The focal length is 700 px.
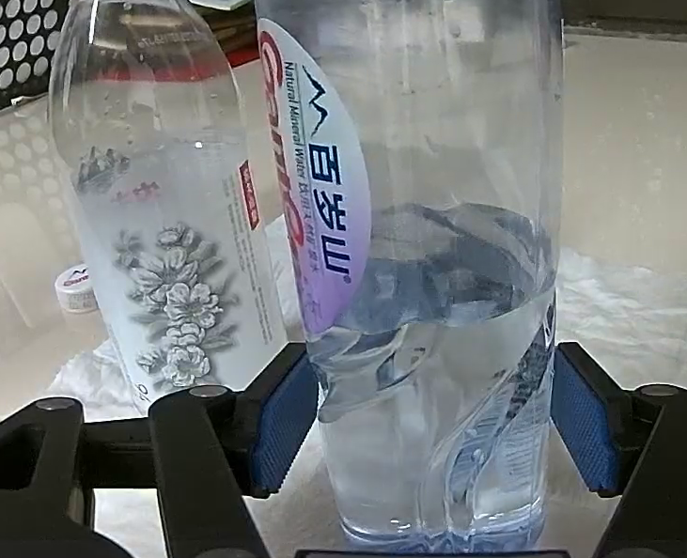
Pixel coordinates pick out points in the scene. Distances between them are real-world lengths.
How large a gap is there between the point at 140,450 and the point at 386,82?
64 mm

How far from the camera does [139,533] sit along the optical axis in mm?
191

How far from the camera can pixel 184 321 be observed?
0.680ft

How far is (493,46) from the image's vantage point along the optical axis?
10.2 centimetres

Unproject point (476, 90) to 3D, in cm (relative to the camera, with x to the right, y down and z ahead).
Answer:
(2.0, -2.9, 10.4)

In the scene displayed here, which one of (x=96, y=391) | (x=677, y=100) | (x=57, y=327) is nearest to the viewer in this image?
(x=96, y=391)

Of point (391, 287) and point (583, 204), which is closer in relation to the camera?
point (391, 287)

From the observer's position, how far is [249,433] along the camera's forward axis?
97 millimetres

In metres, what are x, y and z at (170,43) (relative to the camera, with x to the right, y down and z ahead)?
(-0.049, -0.064, 0.182)

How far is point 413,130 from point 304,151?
0.020 meters

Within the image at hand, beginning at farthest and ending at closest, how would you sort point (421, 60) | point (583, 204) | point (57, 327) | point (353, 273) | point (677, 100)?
point (677, 100) > point (583, 204) > point (57, 327) > point (353, 273) > point (421, 60)

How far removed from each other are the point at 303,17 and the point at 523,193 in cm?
4.7

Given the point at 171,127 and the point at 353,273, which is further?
the point at 171,127

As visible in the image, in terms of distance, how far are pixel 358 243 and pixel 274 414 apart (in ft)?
0.104

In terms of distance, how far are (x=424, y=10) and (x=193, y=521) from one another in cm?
7.6

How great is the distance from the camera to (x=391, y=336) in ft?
0.412

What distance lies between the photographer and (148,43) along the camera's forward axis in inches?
7.09

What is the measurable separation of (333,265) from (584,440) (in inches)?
2.05

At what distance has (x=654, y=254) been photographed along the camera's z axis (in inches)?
12.29

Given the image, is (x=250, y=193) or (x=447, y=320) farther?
(x=250, y=193)

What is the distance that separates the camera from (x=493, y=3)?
9.8 centimetres

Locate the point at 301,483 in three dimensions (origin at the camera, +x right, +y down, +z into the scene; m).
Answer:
(-0.014, 0.065, 0.216)

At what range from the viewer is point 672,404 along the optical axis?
0.090 metres
